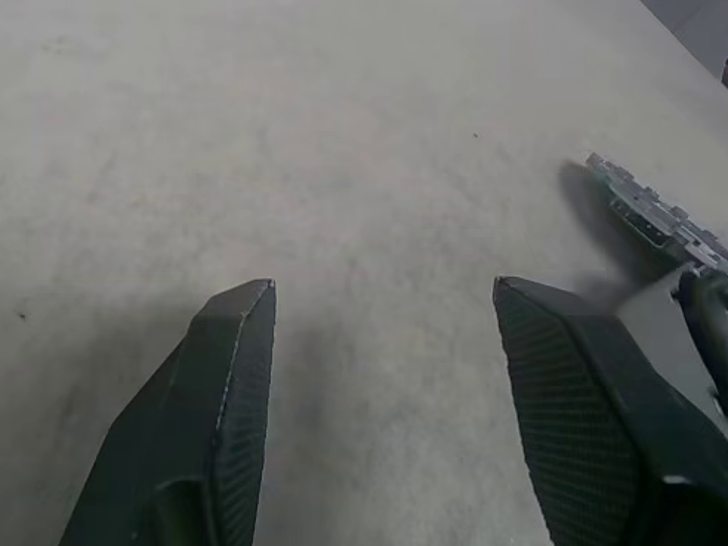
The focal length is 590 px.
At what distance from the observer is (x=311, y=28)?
0.714ft

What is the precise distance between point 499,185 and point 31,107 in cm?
15.7

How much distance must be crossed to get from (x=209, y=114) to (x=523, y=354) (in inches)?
4.34

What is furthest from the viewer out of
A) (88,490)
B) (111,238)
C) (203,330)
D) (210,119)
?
(210,119)

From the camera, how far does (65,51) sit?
14.4 centimetres

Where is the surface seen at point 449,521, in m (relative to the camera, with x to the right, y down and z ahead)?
(0.018, 0.053, 0.128)

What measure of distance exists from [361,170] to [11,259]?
105mm

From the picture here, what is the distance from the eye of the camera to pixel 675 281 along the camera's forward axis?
192mm

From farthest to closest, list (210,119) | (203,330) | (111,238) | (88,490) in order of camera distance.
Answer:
(210,119)
(111,238)
(203,330)
(88,490)

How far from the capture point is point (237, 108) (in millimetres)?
168

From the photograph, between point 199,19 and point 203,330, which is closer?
point 203,330

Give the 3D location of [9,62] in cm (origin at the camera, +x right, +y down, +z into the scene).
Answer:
(-8.5, -5.1, 13.3)

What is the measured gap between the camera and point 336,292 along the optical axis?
0.148 meters

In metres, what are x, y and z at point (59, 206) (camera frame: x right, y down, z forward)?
(-0.065, -0.014, 0.120)

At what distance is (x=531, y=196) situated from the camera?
0.228m

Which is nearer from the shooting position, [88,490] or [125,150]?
[88,490]

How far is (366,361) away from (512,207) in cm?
10.2

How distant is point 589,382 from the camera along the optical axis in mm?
71

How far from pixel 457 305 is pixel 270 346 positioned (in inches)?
2.95

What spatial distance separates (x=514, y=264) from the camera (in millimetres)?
196

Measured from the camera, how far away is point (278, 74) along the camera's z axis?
0.619 ft

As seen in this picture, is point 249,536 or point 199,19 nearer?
point 249,536
